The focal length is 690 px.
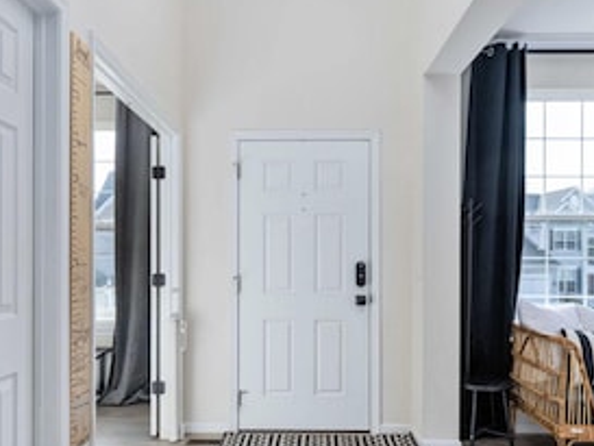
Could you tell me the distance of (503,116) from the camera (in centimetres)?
464

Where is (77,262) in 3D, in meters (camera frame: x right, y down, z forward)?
(-0.78, 0.14, 2.47)

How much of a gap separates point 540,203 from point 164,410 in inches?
114

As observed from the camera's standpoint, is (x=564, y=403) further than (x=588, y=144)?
No

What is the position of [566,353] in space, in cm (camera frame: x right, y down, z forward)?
(148, 72, 377)

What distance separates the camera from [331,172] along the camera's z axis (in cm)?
466

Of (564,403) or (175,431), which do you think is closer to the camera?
(564,403)

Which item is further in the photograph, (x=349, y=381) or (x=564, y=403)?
(x=349, y=381)

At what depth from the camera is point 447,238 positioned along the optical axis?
424 cm

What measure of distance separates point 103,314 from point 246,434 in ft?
6.24

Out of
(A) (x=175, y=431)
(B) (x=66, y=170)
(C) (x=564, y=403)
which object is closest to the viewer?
(B) (x=66, y=170)

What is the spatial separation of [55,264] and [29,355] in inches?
11.9

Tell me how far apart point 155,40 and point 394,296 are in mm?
2192

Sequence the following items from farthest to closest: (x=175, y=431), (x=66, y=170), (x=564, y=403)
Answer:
(x=175, y=431) > (x=564, y=403) > (x=66, y=170)

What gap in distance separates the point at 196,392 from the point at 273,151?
170cm

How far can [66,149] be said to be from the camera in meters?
2.34

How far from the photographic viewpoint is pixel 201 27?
4.70 meters

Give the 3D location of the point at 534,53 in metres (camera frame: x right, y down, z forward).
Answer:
(1.63, -1.15, 4.84)

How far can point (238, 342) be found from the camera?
462 cm

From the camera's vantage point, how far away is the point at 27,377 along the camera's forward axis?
218cm

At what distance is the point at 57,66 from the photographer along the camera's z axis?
7.58 ft

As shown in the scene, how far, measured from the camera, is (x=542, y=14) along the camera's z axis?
435cm

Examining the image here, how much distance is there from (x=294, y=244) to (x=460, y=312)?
1163mm
